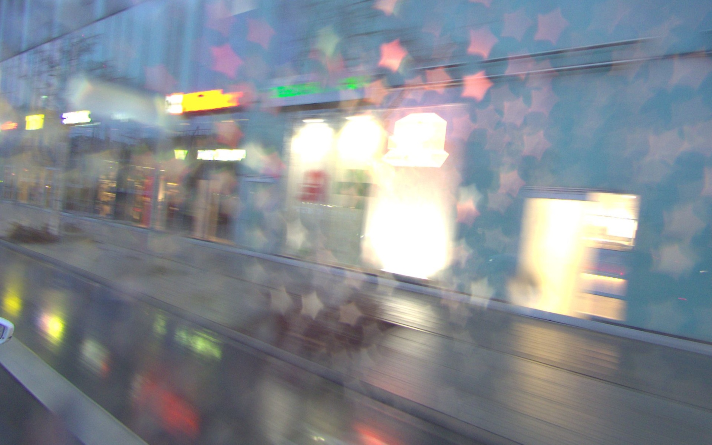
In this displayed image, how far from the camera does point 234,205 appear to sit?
1159 centimetres

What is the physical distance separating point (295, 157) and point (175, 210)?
11166mm

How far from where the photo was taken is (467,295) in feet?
25.0

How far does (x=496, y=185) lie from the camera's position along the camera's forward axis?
7457 millimetres

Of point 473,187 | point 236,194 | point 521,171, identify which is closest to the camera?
point 521,171

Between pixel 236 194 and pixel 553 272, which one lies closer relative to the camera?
pixel 553 272

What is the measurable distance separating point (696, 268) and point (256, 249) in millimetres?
9942

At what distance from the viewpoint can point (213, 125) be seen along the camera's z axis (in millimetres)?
12266

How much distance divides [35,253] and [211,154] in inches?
220

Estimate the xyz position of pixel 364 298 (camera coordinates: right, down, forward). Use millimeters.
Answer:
(164, 1549, 8957)

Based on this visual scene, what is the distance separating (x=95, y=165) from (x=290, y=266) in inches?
510

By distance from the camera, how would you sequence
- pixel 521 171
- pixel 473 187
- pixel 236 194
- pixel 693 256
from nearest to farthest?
pixel 693 256
pixel 521 171
pixel 473 187
pixel 236 194

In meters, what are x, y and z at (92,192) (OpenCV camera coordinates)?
(-12.25, -1.80, 16.92)

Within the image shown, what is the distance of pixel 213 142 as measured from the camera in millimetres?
12441

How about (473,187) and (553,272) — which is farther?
(473,187)

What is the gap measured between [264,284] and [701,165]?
779 cm

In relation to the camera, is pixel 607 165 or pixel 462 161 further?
pixel 462 161

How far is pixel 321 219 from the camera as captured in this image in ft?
32.0

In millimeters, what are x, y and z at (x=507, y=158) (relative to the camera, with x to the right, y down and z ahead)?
(3011, -1420, 7351)

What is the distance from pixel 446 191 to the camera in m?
8.06

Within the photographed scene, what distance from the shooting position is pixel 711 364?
5.49 m

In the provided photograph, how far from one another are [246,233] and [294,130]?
6223 mm

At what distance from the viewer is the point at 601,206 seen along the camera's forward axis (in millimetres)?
6482
